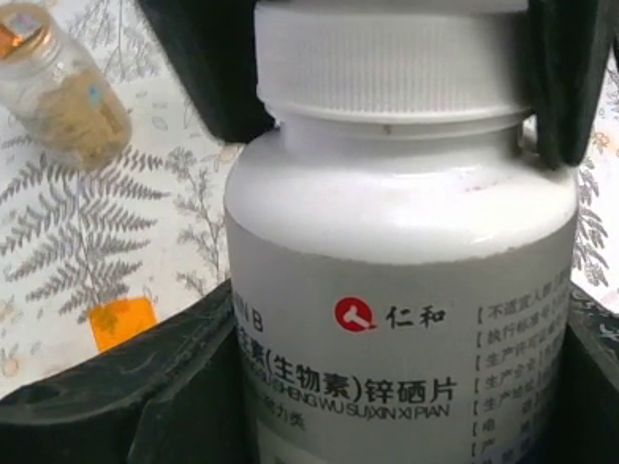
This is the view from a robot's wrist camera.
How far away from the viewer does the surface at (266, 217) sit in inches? 3.4 in
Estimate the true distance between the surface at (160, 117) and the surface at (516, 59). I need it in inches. 14.9 in
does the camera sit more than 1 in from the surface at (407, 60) yes
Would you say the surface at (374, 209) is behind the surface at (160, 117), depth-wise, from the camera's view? no
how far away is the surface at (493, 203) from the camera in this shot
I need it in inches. 3.1 in
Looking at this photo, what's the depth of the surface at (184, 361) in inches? 3.6 in
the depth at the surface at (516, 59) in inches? 3.0 in
